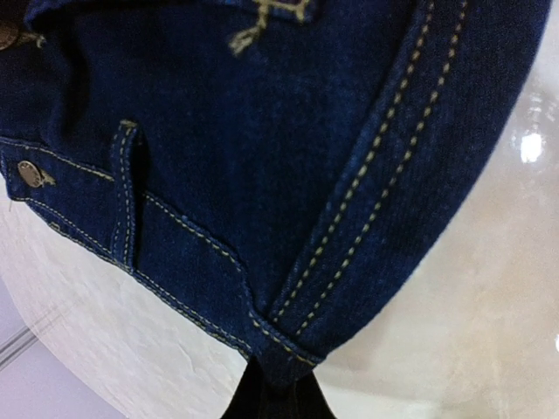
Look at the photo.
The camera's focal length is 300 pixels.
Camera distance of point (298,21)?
Around 65 millimetres.
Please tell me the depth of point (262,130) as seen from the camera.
Around 80 millimetres.
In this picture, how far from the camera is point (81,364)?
Around 303 millimetres.
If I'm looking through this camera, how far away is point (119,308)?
Around 169 millimetres.
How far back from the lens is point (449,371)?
Around 95 millimetres.
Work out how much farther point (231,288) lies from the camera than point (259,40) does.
Around 33 millimetres.
